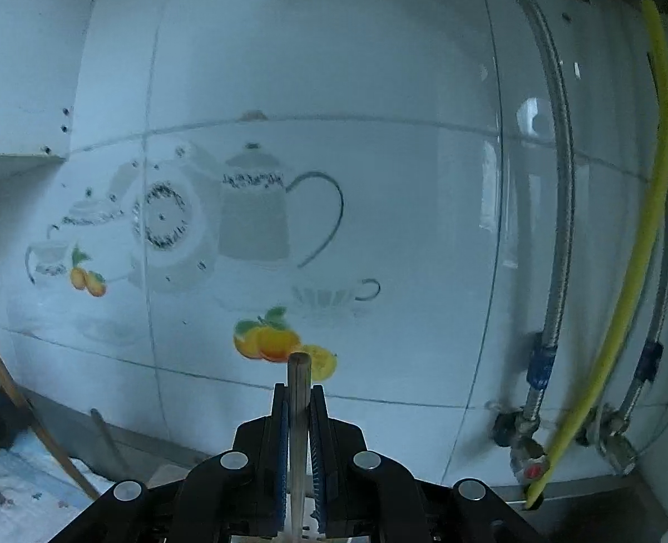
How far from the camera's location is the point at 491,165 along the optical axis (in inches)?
10.16

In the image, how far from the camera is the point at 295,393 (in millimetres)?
106

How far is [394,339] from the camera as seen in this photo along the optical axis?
0.293m

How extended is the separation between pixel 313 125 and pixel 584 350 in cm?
32.9

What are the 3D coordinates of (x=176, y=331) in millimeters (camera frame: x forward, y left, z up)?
(317, 159, -59)

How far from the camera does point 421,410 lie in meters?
0.301

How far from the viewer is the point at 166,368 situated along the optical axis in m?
0.327

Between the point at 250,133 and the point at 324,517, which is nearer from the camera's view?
the point at 324,517

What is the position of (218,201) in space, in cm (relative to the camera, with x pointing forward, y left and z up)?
(28.9, 10.1, 6.4)

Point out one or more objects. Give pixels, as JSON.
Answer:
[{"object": "yellow hose", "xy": [640, 265]}]

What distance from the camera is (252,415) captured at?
32.5cm

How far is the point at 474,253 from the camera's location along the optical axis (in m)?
0.272

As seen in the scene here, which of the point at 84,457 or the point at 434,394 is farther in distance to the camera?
the point at 84,457

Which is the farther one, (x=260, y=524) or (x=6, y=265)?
(x=6, y=265)

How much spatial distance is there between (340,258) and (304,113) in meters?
0.128

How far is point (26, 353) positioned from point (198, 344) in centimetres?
34.8

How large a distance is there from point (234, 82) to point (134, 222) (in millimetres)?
169

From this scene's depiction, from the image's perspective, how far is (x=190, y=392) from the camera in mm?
329
